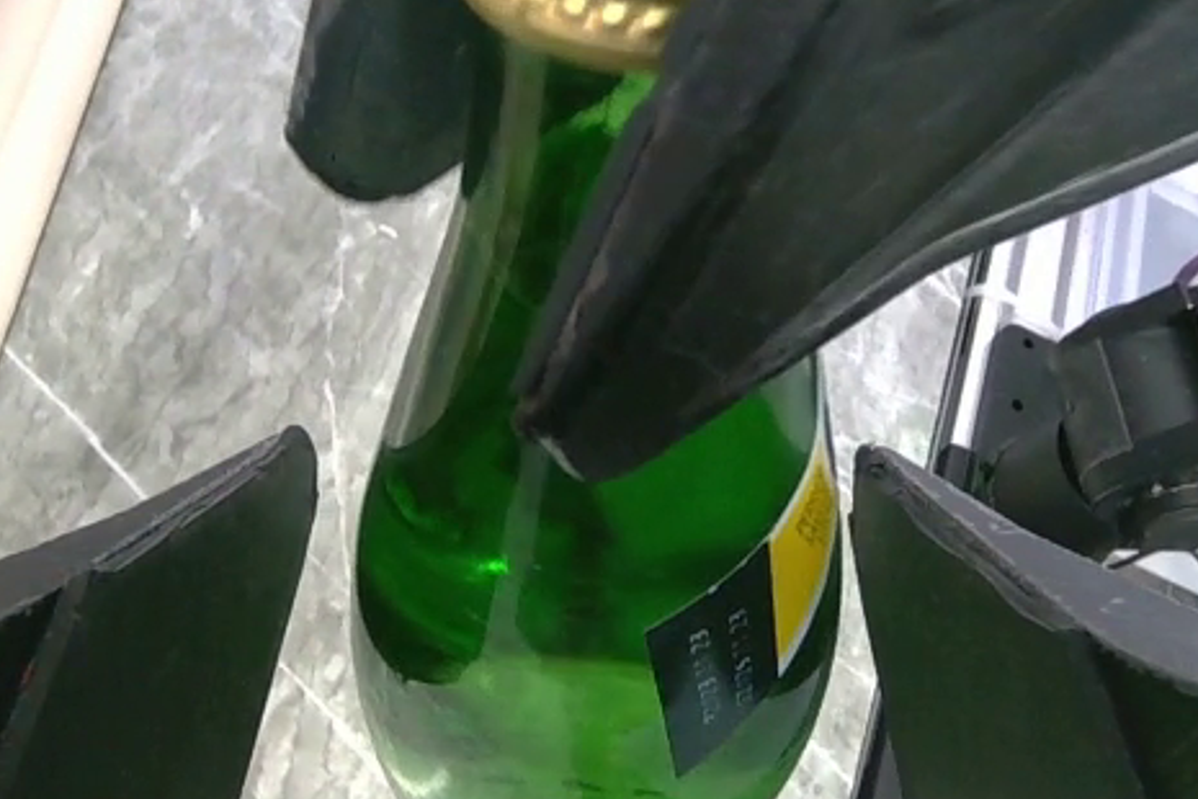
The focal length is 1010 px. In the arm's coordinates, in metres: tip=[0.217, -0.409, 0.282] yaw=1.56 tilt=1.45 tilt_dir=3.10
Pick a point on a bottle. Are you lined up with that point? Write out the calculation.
Bottle: pixel (591, 661)
Going straight down, the gripper lands at: (432, 769)
Error right in the image ≈ -0.006 m, ignoring height (the point only appears right of the landing spot because of the viewpoint)
Error up in the image ≈ -0.039 m, ignoring height (the point only appears above the landing spot because of the viewpoint)
Image right, in the arm's axes = (cos(yaw), sin(yaw)) = (cos(1.56), sin(1.56)) = (0.011, 1.000)
Image up, in the arm's axes = (-sin(yaw), cos(yaw)) = (-1.000, 0.011)
Move = error right · image right + error up · image up = -0.006 · (0.011, 1.000) + (-0.039) · (-1.000, 0.011) = (0.039, -0.006) m
Goal = tip + move = (0.217, -0.409) + (0.039, -0.006) = (0.256, -0.415) m
Length of the move = √(0.039² + (-0.006)²) = 0.039 m
Lined up (within 0.02 m)? 0.039 ≥ 0.02, so no
